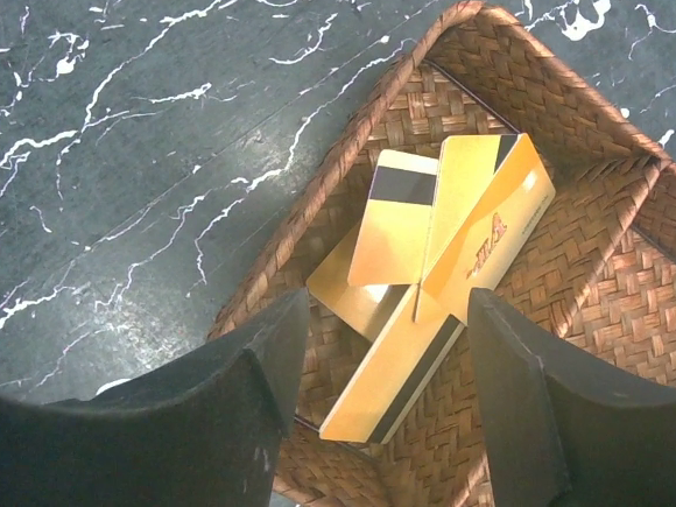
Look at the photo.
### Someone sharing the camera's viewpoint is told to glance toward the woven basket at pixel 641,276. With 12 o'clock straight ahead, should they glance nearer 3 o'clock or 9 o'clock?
3 o'clock

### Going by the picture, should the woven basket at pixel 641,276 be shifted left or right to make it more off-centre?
Right

